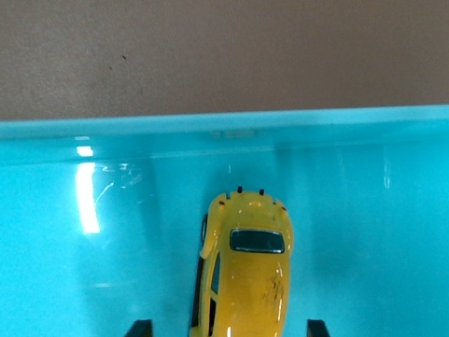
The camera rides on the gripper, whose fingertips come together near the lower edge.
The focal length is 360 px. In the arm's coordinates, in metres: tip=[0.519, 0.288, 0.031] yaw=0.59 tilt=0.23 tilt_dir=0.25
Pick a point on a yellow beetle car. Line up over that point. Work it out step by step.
Yellow beetle car: at (244, 268)
Where the gripper would land: (227, 327)
Gap right in the picture ≈ 0.009 m
Gap up in the picture ≈ 0.028 m
Picture right, in the arm's axes = (cos(yaw), sin(yaw)) = (cos(0.59), sin(0.59)) = (0.831, 0.556)
Picture up, in the arm's axes = (-sin(yaw), cos(yaw)) = (-0.556, 0.831)
Move = gap right · picture right + gap up · picture up = 0.009 · (0.831, 0.556) + 0.028 · (-0.556, 0.831) = (-0.008, 0.028) m
Target = tip + move = (0.519, 0.288) + (-0.008, 0.028) = (0.511, 0.316) m
Length of the move = √((-0.008)² + 0.028²) = 0.029 m
Lined up already (within 0.02 m)? 0.029 ≥ 0.02, so no
